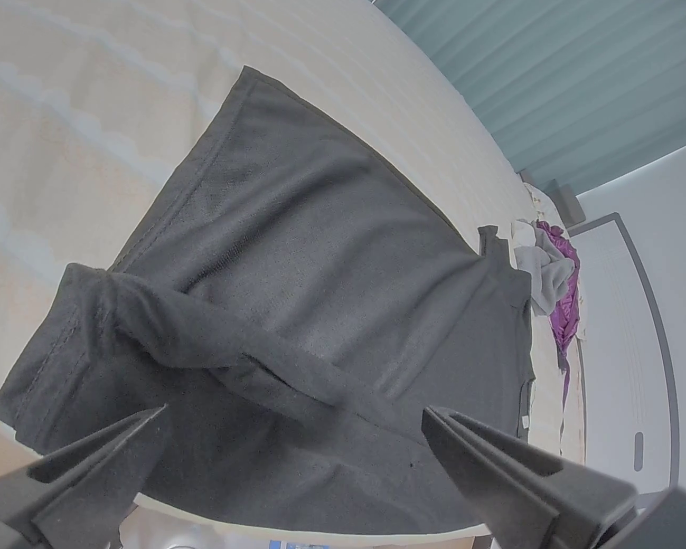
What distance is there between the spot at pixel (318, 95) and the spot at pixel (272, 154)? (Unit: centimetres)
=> 13.5 centimetres
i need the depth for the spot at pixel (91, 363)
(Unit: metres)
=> 0.078 metres
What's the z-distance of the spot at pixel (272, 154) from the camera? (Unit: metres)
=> 0.189 metres
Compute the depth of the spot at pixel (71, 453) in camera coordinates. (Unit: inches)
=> 1.6 inches
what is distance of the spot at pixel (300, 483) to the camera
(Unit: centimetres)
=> 12.6 centimetres
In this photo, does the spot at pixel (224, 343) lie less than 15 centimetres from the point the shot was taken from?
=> yes
